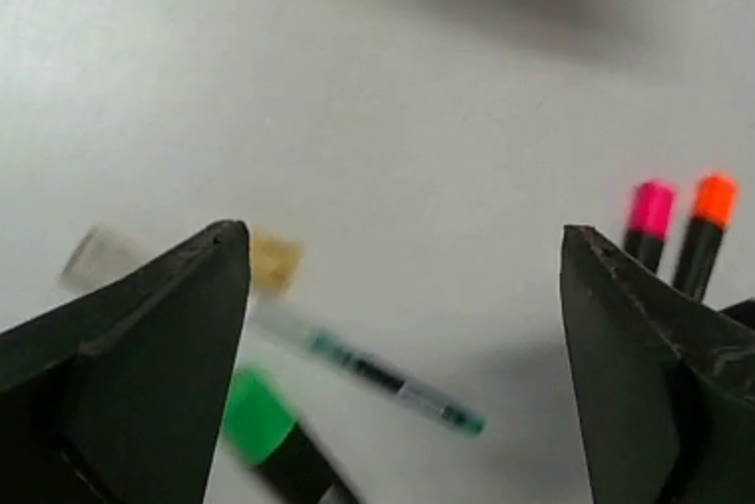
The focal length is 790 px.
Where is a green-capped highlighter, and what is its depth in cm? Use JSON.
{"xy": [265, 433], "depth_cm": 32.2}
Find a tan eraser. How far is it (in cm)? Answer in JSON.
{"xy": [273, 255], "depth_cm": 33.3}
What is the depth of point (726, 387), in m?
0.072
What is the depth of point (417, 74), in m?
0.399
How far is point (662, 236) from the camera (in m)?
0.484
